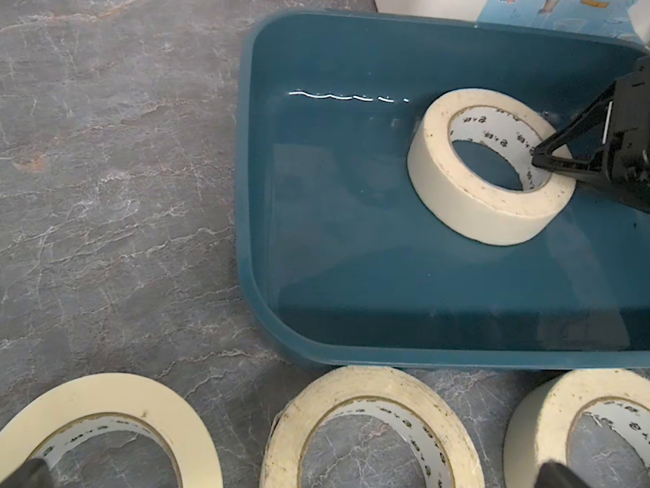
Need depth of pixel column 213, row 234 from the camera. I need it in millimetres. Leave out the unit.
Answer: 336
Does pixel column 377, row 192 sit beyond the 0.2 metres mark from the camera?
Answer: yep
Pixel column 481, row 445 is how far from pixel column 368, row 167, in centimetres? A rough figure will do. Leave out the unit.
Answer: 19
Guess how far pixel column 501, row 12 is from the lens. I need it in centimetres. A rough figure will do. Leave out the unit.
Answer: 38
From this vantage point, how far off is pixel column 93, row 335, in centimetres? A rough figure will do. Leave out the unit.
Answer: 29
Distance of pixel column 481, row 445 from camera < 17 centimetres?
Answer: nope
